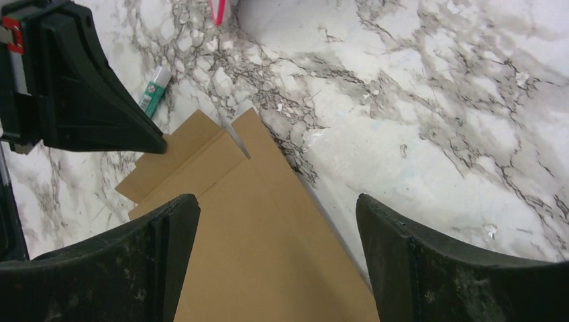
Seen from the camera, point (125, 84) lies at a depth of sixteen inches.
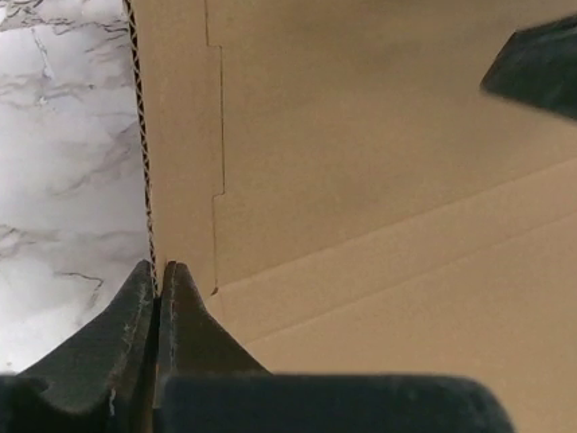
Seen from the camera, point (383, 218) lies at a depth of nine inches.
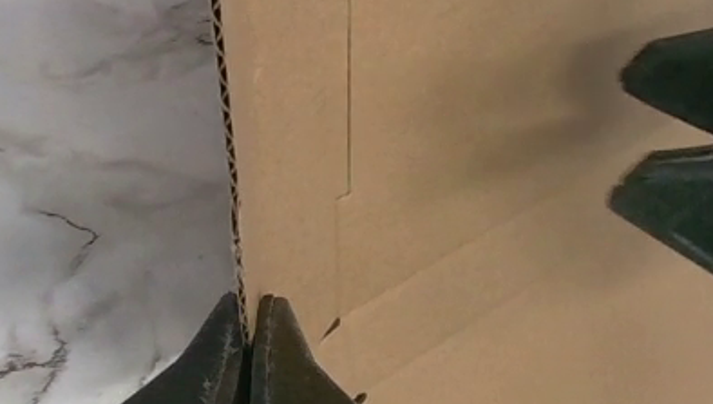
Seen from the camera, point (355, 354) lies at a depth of eight inches.
